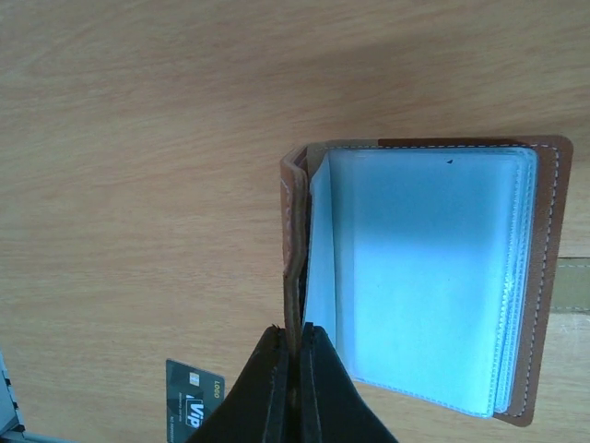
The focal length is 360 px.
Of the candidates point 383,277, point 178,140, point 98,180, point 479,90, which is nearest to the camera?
point 383,277

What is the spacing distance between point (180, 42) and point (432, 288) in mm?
206

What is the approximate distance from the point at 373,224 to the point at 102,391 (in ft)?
1.056

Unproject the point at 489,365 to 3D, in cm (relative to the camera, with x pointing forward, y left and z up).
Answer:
(12.2, -6.7, -5.0)

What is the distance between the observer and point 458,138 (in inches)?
7.32

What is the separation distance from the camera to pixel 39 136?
28.2 cm

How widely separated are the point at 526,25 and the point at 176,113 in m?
0.200

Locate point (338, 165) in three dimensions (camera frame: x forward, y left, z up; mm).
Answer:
(129, -17, 19)

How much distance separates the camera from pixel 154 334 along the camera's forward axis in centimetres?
28.9

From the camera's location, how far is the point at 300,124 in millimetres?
212

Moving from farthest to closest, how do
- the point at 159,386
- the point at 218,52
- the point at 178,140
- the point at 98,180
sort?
the point at 159,386, the point at 98,180, the point at 178,140, the point at 218,52

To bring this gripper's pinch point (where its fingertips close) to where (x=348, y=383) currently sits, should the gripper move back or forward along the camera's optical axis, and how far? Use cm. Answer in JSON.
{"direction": "back", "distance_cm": 3.0}

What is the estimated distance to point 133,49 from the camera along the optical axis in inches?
9.34

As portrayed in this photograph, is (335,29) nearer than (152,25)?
Yes

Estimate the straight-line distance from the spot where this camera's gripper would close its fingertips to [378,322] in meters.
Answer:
0.052

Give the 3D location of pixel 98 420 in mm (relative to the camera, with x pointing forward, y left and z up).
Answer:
(338, 183, -190)

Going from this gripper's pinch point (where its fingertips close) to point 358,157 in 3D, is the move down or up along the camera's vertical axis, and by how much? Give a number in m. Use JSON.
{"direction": "up", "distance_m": 0.056}

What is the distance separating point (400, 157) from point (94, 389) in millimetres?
350

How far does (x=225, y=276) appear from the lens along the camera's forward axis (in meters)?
0.254

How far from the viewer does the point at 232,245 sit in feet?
0.808

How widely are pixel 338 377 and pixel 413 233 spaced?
7.2cm

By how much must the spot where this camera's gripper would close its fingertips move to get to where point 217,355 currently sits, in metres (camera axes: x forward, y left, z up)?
(0.177, 0.057, -0.070)

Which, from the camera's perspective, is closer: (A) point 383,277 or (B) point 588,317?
(A) point 383,277

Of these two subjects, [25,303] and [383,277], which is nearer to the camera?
[383,277]

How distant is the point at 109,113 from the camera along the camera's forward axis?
255 millimetres

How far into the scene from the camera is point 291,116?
0.213 meters
